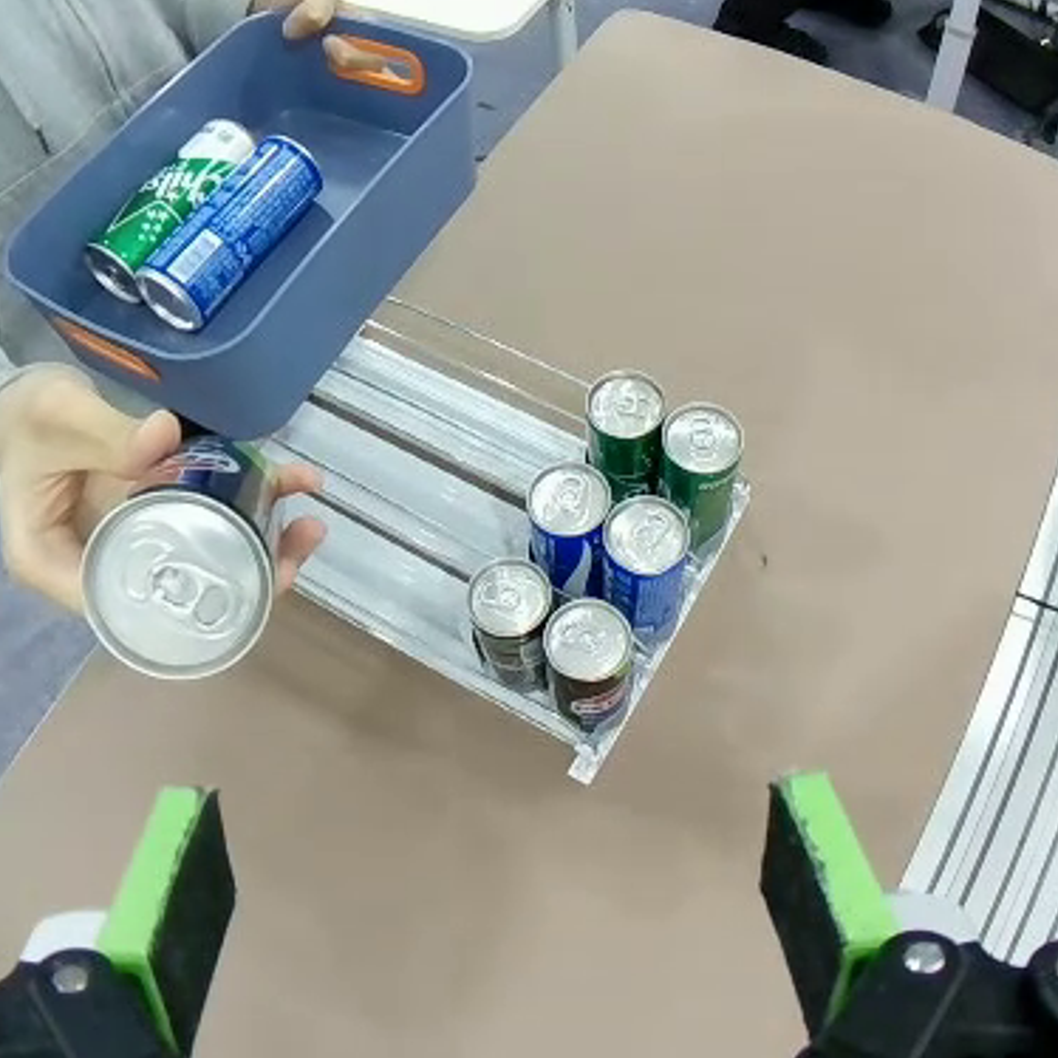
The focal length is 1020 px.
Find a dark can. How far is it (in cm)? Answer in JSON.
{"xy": [586, 632], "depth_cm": 58.8}
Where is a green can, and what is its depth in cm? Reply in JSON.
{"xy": [222, 148], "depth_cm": 61.8}
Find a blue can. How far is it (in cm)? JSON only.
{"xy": [258, 205], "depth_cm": 59.8}
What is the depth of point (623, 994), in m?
0.60
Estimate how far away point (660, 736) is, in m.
0.68
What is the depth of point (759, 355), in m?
0.82
